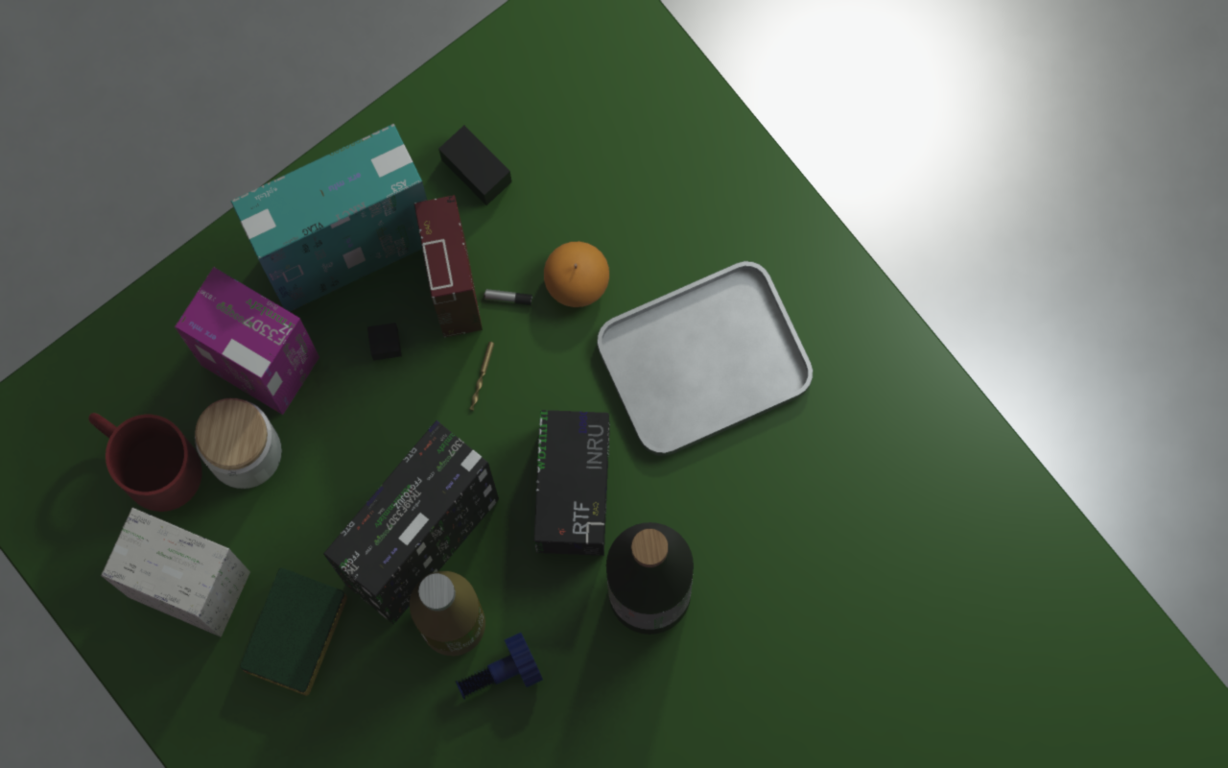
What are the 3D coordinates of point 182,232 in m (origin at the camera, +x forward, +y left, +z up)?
(3.895, 0.532, 0.186)

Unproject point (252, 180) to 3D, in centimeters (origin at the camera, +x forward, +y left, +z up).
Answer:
(390.7, 44.7, 25.1)

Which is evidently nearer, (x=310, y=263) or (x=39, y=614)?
(x=310, y=263)

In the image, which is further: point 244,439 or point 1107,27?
point 1107,27

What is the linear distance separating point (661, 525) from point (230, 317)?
1.399 ft

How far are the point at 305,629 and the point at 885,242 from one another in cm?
123.8

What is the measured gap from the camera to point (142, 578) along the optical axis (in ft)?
9.110

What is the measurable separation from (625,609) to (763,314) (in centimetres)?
34.8

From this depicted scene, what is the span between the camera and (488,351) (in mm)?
2962

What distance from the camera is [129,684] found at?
2.911 meters

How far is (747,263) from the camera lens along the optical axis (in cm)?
296.2

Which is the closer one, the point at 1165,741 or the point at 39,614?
the point at 1165,741

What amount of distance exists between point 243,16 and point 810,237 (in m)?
1.204

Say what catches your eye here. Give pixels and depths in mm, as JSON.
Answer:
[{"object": "mug", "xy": [151, 461], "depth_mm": 2947}, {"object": "block", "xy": [475, 165], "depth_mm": 2961}]

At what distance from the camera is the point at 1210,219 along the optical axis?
3.885 meters

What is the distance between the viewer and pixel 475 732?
9.510ft

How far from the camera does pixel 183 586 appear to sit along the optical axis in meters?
2.775

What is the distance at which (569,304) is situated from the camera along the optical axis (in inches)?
115.91
